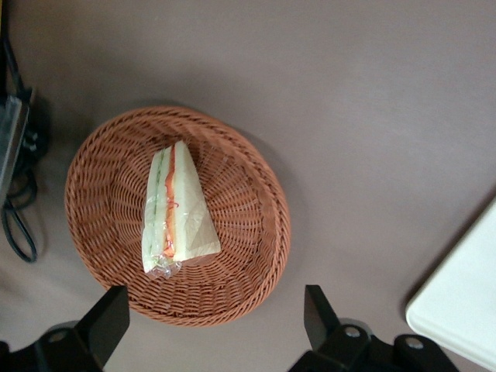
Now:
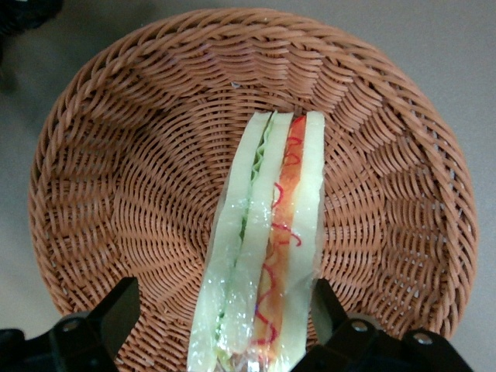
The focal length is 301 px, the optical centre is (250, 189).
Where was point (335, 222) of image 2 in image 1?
[224, 190]
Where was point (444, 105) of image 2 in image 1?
[248, 106]
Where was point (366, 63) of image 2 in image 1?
[180, 115]
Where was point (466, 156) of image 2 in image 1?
[274, 126]
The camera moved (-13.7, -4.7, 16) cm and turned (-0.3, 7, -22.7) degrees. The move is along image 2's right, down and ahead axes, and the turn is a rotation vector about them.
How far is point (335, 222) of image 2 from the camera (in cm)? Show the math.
Same point in image 1: (224, 190)
Lens distortion: small
With the camera's turn undone = (224, 190) rotated by (0.3, -7, 22.7) degrees = (189, 171)
Shift in x = 189 - 335 = -146 px
Pixels from centre = 189 - 250 = -61 px
Depth = (focal length · move right - pixels from centre · move ahead) / shift = (301 · (-13.7) - (-61) · 16) / (-146) = (-4123.7 - (-976)) / (-146) = -3147.7 / (-146) = 21.6 cm
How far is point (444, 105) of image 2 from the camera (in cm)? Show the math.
Same point in image 1: (248, 106)
Lens distortion: small
With the camera's turn undone = (248, 106) rotated by (0.3, -7, 22.7) degrees = (245, 103)
Shift in x = 245 - 444 = -199 px
Pixels from centre = 245 - 250 = -5 px
Depth = (focal length · move right - pixels from centre · move ahead) / shift = (301 · (-13.7) - (-5) · 16) / (-199) = (-4123.7 - (-80)) / (-199) = -4043.7 / (-199) = 20.3 cm
